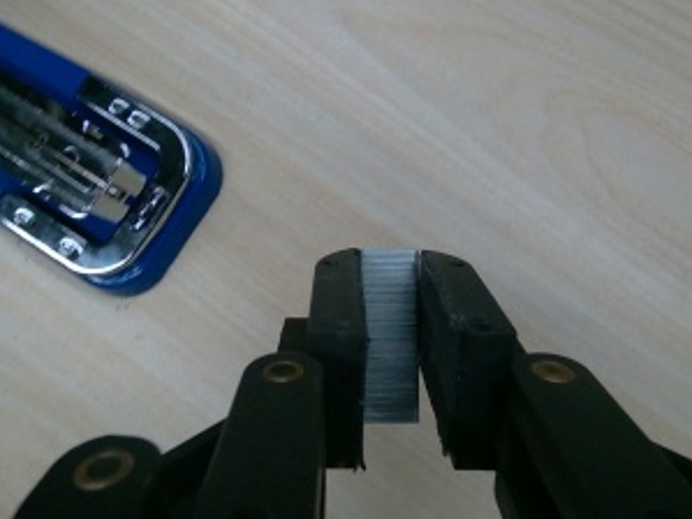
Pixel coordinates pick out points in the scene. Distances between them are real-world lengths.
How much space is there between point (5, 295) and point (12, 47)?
82mm

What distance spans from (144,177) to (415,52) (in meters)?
0.098

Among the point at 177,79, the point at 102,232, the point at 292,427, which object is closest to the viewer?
the point at 292,427

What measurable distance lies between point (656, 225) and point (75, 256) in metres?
0.180

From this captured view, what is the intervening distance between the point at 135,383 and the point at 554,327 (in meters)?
0.132

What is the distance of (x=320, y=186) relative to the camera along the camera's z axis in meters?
0.164

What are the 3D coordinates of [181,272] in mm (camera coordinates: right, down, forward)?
(-53, 4, 161)

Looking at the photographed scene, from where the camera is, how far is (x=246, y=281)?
16.0cm

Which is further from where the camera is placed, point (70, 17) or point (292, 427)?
point (70, 17)

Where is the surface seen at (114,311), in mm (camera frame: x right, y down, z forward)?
(-74, 17, 159)

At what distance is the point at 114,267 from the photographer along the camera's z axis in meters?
0.148

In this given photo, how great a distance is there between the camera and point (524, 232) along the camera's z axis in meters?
0.160

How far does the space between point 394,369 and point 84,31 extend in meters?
0.163

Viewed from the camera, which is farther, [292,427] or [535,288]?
[535,288]

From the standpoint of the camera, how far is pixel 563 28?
171 mm

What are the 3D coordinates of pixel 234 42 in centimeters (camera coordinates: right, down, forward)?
(-3.8, -7.4, 17.3)

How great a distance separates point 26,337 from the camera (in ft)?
0.522

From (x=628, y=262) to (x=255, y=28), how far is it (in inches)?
5.74

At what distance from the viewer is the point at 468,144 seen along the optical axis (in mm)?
165

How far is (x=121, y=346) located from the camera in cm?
15.8

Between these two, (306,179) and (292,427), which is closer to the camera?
(292,427)

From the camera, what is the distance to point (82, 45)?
174mm

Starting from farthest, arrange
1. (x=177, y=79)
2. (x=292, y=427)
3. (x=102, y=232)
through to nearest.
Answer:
(x=177, y=79) → (x=102, y=232) → (x=292, y=427)
